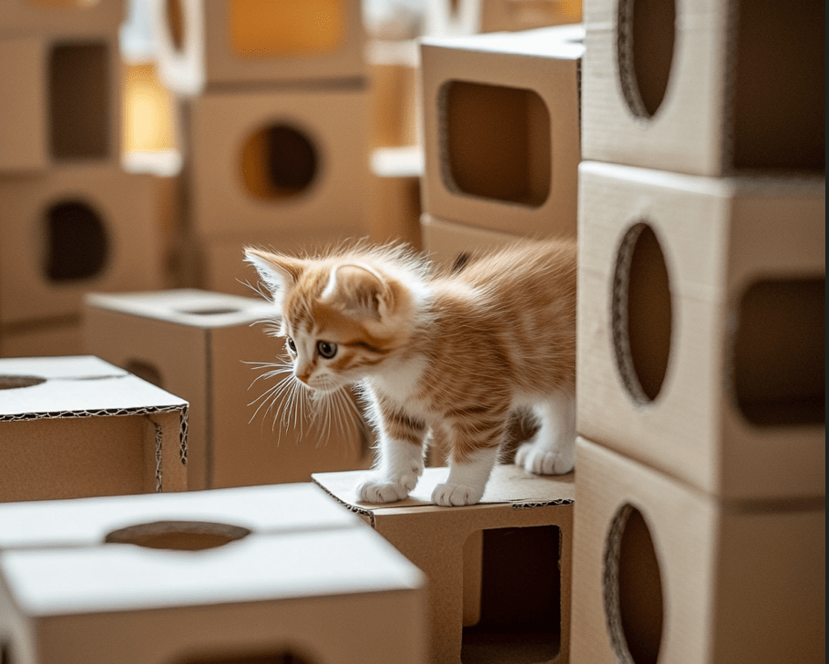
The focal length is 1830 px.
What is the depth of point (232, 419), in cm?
146.9
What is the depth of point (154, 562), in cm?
91.8
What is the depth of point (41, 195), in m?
1.79
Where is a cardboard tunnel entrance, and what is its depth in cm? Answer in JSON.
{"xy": [496, 142], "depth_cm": 145.8}
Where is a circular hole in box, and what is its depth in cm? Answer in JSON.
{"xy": [642, 313], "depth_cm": 106.2}
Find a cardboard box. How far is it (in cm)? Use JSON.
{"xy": [220, 385], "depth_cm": 145.2}
